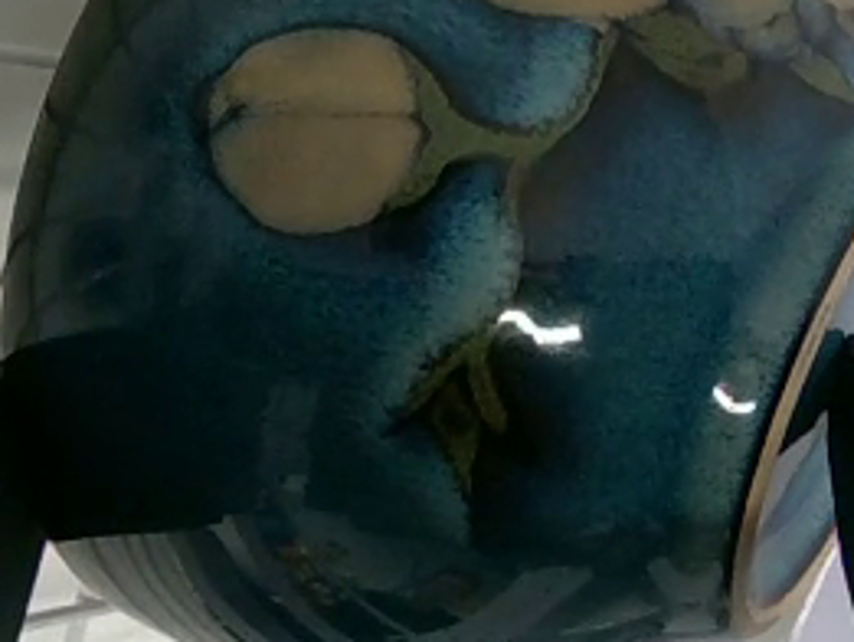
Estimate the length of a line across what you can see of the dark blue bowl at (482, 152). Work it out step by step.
True size ≈ 7.8 cm
Opposite edges: (64, 64), (815, 380)
Apparent size = sqrt((815 - 64)^2 + (380 - 64)^2) = 815 px
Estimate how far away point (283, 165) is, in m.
0.110
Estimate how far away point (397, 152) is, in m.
0.109
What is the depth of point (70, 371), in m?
0.123
